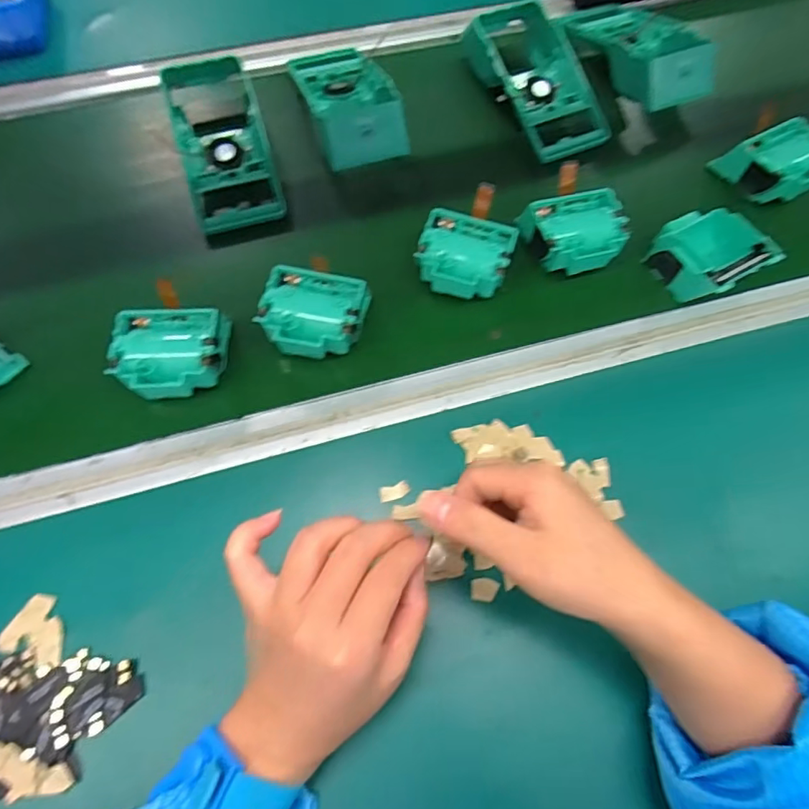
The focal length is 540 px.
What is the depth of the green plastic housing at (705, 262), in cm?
45.9
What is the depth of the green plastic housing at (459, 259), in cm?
45.9
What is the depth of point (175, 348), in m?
0.395
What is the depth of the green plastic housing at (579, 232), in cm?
46.8
